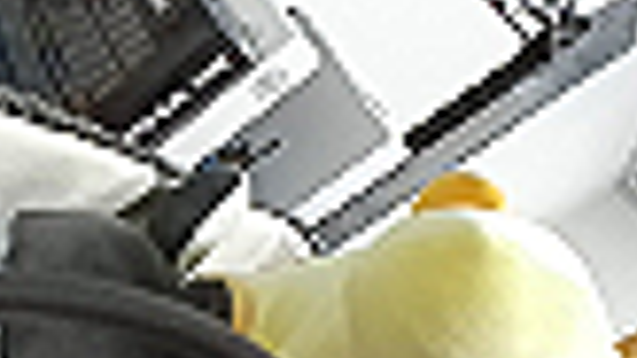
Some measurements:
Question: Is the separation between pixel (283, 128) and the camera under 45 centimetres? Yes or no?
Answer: No.

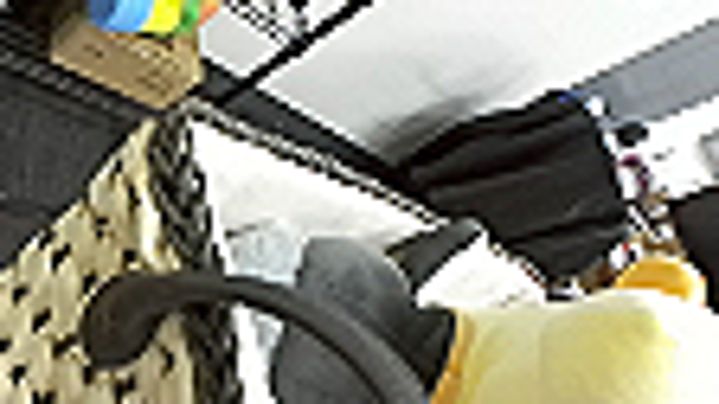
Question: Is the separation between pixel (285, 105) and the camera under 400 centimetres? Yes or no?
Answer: Yes.

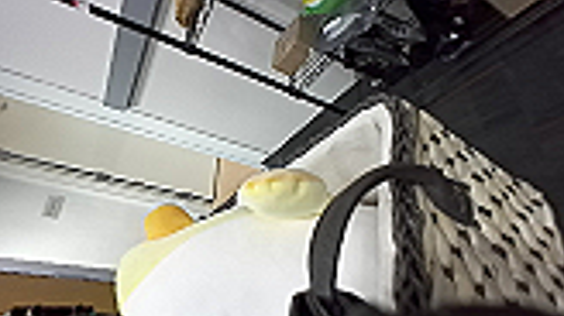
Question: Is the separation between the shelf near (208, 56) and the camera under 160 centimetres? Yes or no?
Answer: Yes.

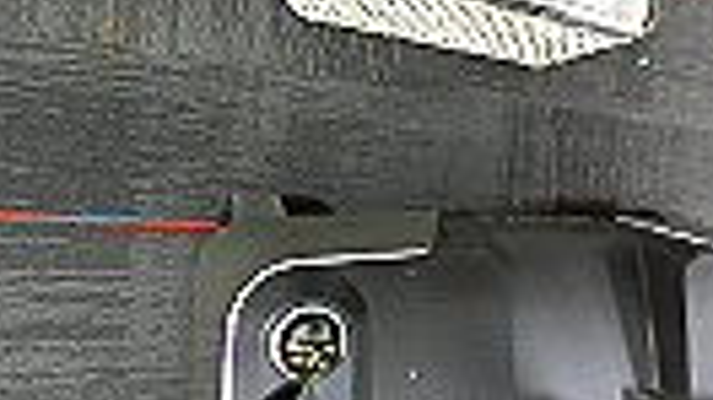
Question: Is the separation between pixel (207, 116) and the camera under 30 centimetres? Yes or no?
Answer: No.

